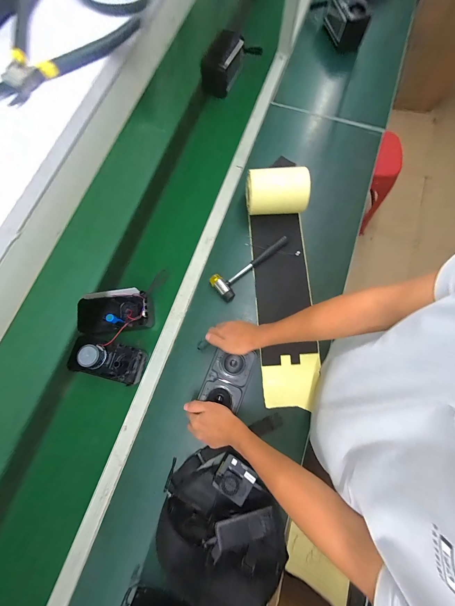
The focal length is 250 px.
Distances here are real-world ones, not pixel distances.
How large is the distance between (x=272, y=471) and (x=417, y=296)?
344mm

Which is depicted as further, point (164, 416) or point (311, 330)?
point (164, 416)

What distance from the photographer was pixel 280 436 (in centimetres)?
60.0

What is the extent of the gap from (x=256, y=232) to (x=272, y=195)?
106 millimetres

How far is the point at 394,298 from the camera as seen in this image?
35.1 centimetres

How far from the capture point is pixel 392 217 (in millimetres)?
1682

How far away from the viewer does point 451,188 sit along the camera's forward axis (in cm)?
157.9

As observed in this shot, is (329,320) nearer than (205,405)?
Yes

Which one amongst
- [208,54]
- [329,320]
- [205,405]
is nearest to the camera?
[329,320]

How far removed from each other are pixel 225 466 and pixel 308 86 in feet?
4.33

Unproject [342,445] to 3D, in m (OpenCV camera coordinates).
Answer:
(0.165, 0.203, 0.355)

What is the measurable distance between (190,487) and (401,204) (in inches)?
77.38

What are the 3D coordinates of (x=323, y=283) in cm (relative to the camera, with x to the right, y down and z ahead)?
(25.9, -5.4, 67.2)

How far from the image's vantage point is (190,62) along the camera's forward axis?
3.415ft

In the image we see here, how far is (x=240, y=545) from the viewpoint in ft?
1.64

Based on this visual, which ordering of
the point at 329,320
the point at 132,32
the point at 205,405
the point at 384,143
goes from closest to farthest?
the point at 132,32
the point at 329,320
the point at 205,405
the point at 384,143

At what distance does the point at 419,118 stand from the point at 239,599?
2.62 m

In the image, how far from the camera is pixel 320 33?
0.88 metres

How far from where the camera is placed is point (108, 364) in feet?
2.18

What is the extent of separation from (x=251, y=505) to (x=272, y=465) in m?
0.23

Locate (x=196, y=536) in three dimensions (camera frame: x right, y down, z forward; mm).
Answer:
(-66, 500, 531)

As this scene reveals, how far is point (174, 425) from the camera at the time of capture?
61.3cm

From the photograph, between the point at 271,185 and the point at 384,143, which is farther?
the point at 384,143
